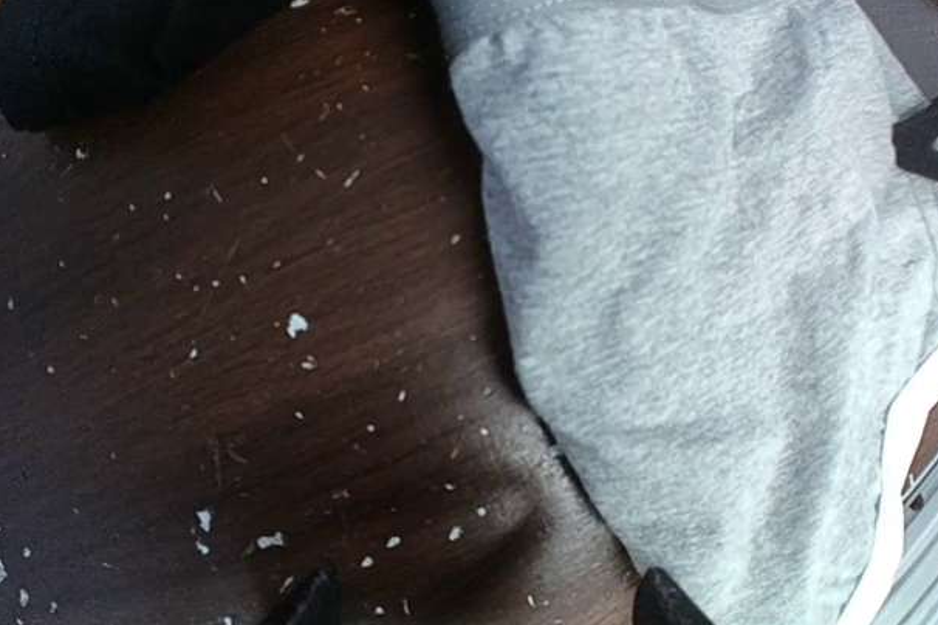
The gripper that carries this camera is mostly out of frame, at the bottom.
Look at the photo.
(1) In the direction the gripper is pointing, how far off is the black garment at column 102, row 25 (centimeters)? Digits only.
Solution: 2.5
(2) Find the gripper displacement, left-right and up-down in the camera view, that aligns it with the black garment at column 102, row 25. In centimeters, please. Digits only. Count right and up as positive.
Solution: -7.5, 11.1
